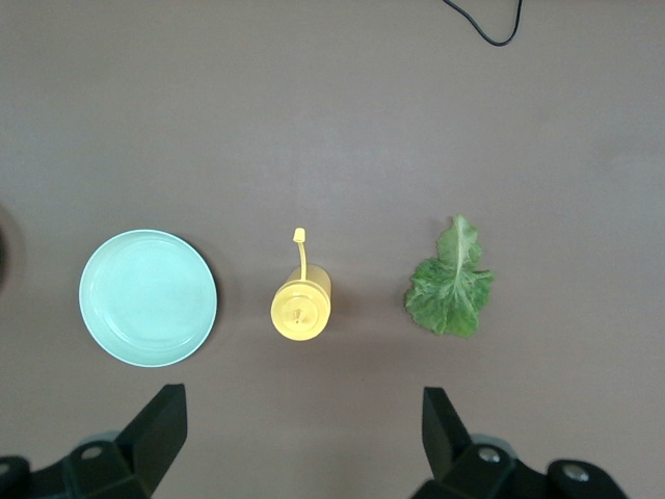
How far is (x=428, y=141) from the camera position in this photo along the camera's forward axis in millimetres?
565

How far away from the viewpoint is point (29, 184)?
584 millimetres

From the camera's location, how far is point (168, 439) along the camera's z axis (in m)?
0.14

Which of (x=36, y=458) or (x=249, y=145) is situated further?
(x=36, y=458)

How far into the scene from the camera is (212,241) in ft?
1.92

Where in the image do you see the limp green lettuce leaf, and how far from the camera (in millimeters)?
(448,282), 564 millimeters

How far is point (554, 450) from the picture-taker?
0.60m

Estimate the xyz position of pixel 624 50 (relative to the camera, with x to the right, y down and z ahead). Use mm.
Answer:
(399, -277, 549)

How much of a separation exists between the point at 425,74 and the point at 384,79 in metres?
0.06

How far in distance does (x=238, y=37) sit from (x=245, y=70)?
0.149 ft

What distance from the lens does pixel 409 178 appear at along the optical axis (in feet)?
1.87

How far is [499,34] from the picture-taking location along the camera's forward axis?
1.809 feet

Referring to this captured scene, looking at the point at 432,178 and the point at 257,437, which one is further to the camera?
the point at 257,437

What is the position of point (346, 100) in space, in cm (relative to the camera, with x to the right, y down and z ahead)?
(1.6, -21.2, 56.3)

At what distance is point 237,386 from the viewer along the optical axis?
0.60 m

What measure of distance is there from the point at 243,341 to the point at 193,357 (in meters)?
0.08

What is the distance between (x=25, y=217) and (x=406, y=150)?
567 mm
